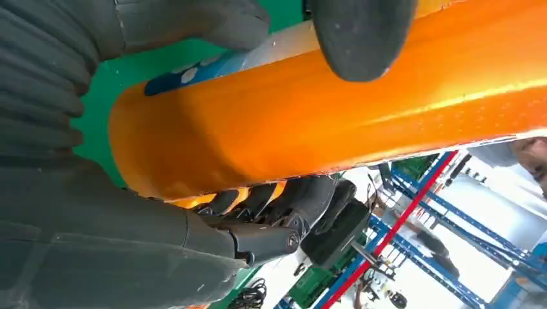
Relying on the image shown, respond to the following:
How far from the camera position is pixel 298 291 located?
2.312 meters

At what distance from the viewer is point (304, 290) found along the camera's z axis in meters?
2.300

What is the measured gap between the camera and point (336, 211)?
0.792 metres

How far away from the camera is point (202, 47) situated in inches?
11.03

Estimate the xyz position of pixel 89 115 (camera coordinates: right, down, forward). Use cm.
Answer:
(-16.1, -3.6, 24.2)

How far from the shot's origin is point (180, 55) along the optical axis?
0.881ft

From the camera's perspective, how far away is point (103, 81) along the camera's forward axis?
0.234 meters

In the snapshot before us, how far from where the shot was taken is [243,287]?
79.3 centimetres

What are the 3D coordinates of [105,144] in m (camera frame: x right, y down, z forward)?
(-0.163, -0.012, 0.268)

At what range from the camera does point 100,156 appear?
0.895ft

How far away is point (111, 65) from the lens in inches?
9.12
